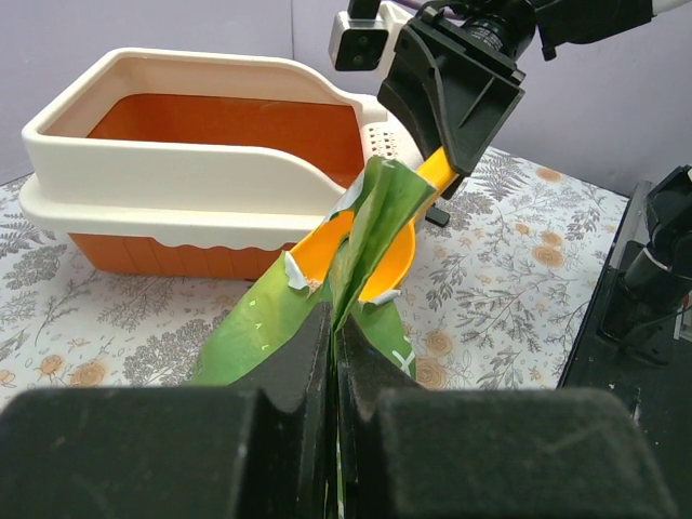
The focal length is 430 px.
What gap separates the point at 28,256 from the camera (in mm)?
478

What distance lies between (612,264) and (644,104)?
0.28 meters

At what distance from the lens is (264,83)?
53.9 centimetres

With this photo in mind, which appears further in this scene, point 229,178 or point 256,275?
point 256,275

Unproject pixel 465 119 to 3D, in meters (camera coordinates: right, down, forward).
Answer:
(0.088, -0.099, 0.292)

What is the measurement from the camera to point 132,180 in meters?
0.36

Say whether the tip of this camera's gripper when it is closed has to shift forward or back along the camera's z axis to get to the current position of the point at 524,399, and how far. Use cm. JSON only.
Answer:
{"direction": "back", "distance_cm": 11.6}

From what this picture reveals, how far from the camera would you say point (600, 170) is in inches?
28.39

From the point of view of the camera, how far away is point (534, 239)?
569mm

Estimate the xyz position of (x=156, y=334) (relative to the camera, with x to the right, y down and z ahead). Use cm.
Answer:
(-17.9, 7.0, 41.6)

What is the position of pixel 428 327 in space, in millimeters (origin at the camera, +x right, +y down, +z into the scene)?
(96, 67, 448)

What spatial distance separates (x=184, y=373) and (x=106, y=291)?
143mm

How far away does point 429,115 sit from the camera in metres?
0.33

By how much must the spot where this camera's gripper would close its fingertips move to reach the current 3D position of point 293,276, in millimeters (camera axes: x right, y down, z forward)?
(-21, -12, 65)

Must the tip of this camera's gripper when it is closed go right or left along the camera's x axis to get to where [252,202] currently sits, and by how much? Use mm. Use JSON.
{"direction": "left", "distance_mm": 74}

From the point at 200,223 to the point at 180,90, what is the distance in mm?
275

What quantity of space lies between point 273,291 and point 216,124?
44.0cm

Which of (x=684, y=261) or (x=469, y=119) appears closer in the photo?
(x=469, y=119)

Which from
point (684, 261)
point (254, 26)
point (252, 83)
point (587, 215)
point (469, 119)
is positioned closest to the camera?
point (469, 119)

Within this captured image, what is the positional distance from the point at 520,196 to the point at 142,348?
0.56 meters

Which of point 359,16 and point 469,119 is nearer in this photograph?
point 469,119

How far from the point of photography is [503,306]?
0.48 metres

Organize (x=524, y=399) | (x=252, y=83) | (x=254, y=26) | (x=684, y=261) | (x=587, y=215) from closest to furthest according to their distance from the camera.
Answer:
1. (x=524, y=399)
2. (x=684, y=261)
3. (x=252, y=83)
4. (x=587, y=215)
5. (x=254, y=26)

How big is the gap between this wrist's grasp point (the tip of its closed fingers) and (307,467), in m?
0.09

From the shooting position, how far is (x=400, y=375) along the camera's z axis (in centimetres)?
8.3

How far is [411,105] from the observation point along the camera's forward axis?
336 mm

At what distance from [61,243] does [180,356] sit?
0.23m
